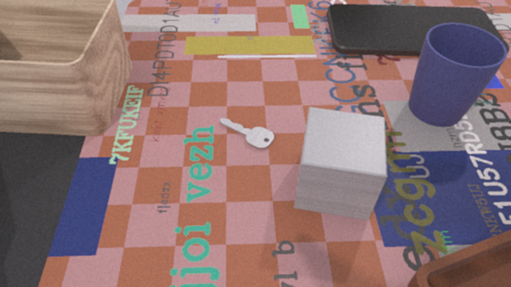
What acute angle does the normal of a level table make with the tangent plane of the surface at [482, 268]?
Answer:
90 deg
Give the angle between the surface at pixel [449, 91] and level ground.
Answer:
85 deg
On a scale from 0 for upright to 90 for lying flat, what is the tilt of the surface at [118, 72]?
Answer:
0 deg
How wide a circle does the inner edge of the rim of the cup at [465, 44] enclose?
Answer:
1.9 inches
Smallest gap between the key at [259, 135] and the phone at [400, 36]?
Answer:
4.6 inches
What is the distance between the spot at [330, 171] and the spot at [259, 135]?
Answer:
3.3 inches
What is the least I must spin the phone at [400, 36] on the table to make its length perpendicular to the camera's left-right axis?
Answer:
89 deg
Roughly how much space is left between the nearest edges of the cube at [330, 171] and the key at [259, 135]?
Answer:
0.9 inches
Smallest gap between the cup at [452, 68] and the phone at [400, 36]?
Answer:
1.8 inches
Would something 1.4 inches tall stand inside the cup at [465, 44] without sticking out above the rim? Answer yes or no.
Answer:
yes
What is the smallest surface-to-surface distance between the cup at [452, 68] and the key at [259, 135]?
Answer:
4.3 inches
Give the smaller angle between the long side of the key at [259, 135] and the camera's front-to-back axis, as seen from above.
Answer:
59 deg
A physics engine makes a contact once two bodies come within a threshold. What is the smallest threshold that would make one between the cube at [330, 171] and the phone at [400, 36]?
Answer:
4.8 inches
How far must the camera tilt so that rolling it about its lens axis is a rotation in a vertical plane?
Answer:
48 deg
